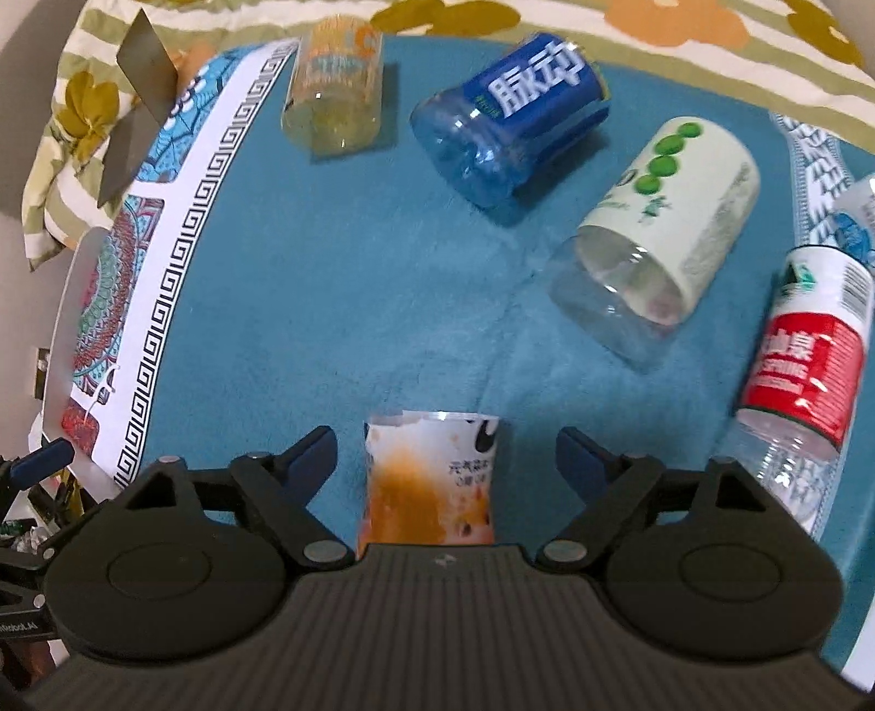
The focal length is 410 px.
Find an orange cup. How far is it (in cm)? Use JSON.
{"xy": [432, 481], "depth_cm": 14.3}
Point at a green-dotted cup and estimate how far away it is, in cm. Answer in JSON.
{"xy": [661, 230], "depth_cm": 13.4}
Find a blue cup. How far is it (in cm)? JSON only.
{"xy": [514, 115], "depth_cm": 15.7}
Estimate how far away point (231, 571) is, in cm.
4.7
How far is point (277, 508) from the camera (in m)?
0.07
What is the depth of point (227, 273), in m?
0.24
